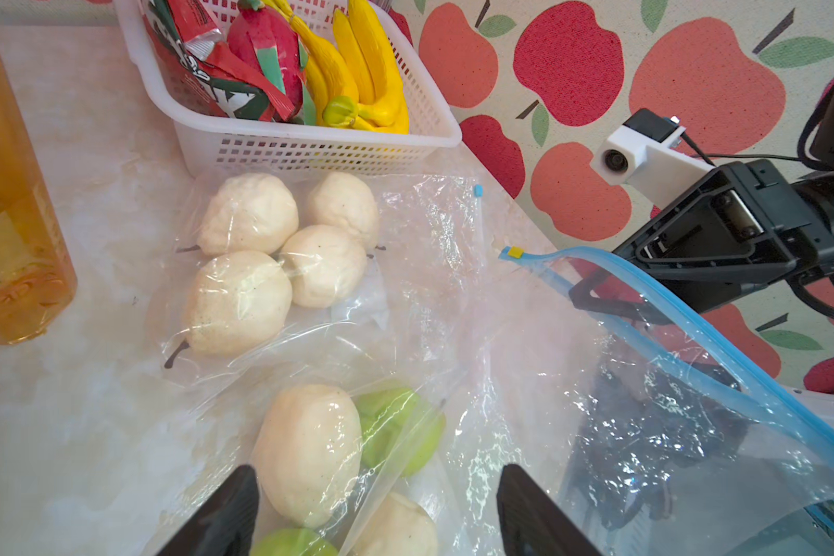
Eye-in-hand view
> To push the dragon fruit at x=264, y=42 out of the shot without it ever being centred, should the camera turn left or right?
right
> If this photo were flipped horizontally, which side would the dragon fruit at x=264, y=42 be on, left or right?
right
> Pulling the fruit basket at x=250, y=136 toward the side edge of the photo it's closest to: right or left?
left
